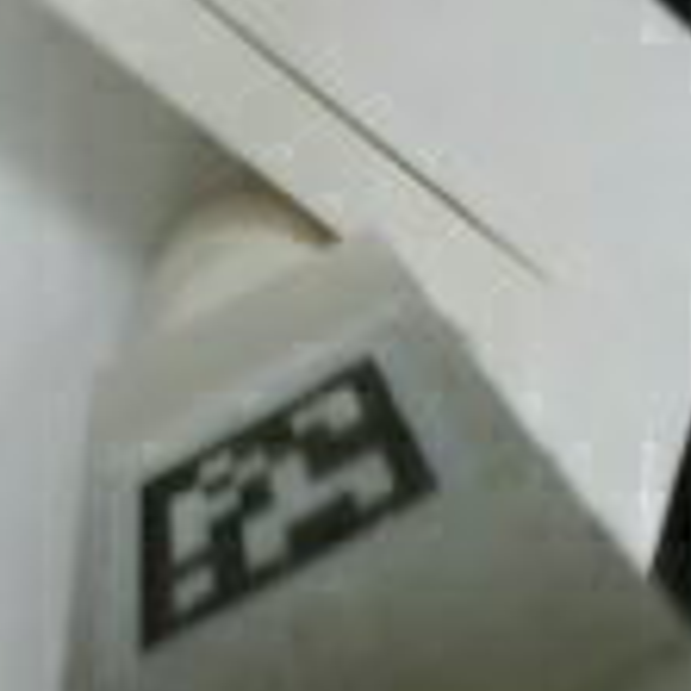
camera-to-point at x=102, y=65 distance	0.128 metres.
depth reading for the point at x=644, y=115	0.115 metres.
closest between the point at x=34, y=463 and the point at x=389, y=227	The point at x=389, y=227.
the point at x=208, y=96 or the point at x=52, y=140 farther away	The point at x=52, y=140.
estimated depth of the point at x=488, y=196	0.112 metres.
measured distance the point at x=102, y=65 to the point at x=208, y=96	0.030 metres.
